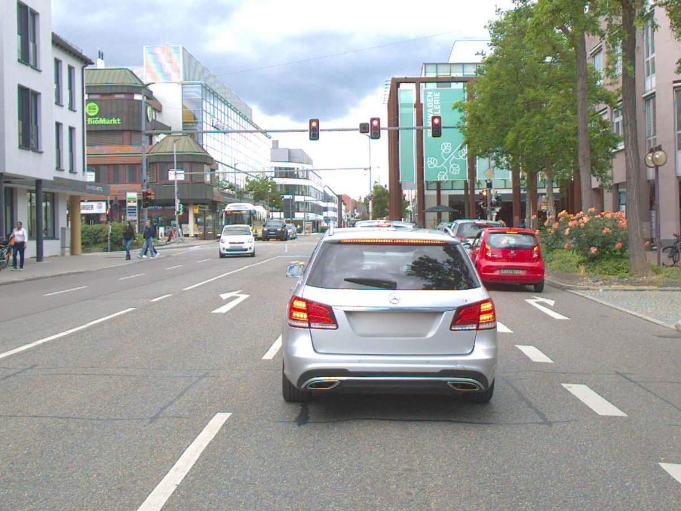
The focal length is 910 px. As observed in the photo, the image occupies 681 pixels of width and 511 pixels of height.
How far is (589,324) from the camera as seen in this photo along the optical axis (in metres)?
14.4

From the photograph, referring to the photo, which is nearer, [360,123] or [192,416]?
[192,416]

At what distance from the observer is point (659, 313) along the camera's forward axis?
52.5 feet

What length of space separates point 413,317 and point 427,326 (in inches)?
5.4

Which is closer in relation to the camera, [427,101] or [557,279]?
[557,279]

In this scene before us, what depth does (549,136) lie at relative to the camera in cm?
3148

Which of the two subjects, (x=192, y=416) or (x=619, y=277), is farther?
(x=619, y=277)

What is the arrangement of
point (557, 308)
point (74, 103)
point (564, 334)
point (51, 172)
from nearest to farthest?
point (564, 334)
point (557, 308)
point (51, 172)
point (74, 103)

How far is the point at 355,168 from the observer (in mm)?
76162

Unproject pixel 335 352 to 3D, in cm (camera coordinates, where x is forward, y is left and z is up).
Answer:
(703, 4, -71)

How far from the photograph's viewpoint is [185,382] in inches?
353

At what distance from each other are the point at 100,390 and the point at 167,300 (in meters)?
9.48

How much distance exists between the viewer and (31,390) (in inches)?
327

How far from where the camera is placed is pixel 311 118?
45.5 m

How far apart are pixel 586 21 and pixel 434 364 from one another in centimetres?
1903

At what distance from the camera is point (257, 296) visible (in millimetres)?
18988

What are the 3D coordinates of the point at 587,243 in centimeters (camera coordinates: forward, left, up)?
(2531, -695, 32)

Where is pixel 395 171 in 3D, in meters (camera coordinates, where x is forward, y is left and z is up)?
(75.50, -4.59, 6.63)

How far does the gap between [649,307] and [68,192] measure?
36858 mm

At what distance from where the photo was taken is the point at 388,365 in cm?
692

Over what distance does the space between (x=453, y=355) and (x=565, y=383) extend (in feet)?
7.75

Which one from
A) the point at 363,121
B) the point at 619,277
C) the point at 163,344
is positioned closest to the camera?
the point at 163,344

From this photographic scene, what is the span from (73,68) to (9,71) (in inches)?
632
